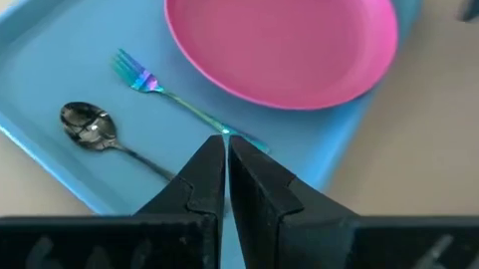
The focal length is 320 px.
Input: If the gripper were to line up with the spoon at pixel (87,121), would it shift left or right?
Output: left
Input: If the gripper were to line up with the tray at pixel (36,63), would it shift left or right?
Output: left
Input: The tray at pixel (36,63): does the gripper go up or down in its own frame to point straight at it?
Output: down
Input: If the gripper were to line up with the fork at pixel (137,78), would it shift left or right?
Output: left
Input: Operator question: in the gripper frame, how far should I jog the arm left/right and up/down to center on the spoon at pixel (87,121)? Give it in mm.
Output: left by 114 mm, down by 72 mm
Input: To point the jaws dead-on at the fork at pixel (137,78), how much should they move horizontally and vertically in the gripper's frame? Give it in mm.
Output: left by 71 mm, down by 43 mm
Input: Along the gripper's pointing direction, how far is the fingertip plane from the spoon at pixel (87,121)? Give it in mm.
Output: 177 mm
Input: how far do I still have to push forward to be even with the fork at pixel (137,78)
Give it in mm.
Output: 216 mm
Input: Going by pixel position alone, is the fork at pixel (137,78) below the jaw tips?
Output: no
